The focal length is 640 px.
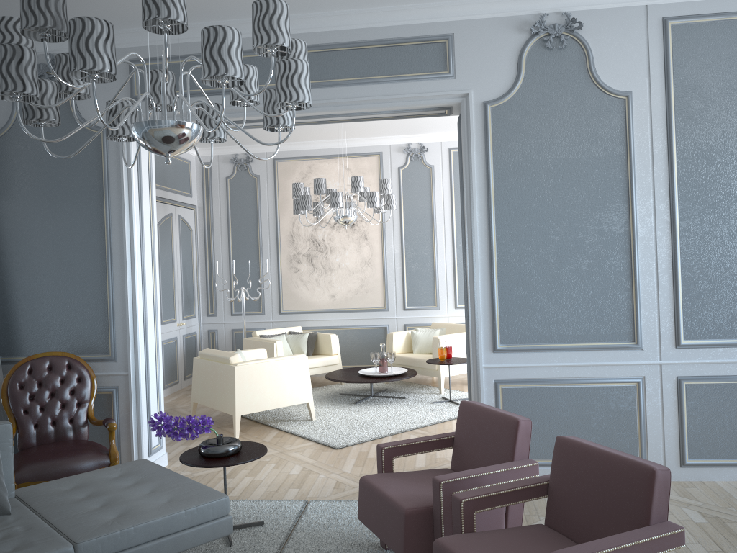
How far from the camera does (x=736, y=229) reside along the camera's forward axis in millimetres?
3514

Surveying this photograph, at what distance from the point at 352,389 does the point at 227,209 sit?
2.69m

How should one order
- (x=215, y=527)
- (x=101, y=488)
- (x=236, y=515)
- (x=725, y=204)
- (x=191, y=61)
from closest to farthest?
1. (x=215, y=527)
2. (x=101, y=488)
3. (x=236, y=515)
4. (x=725, y=204)
5. (x=191, y=61)

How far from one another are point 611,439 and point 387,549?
1529 mm

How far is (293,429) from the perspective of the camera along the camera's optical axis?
499cm

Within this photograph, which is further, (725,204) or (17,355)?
(17,355)

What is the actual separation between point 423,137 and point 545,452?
14.7 feet

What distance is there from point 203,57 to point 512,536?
177cm

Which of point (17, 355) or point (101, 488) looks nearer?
point (101, 488)

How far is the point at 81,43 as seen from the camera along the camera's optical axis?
1.63 meters

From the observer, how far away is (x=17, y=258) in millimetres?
3997

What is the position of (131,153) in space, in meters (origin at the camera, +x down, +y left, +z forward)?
(-0.69, 1.46, 3.93)

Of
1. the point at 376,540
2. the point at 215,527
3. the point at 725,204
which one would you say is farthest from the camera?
the point at 725,204

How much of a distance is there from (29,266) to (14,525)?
209 cm

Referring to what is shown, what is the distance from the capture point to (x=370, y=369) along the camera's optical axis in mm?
6242

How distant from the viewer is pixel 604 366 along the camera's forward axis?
3.60 meters

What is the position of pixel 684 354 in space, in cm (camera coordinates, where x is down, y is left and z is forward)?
(50, -175, 355)

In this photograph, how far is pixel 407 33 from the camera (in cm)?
372

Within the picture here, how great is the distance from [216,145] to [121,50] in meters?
3.52

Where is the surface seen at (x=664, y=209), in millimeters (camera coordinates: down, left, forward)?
(-309, -1652, 3559)

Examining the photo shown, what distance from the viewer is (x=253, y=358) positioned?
574 centimetres

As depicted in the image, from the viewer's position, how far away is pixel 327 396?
20.4 ft

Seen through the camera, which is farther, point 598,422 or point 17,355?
point 17,355
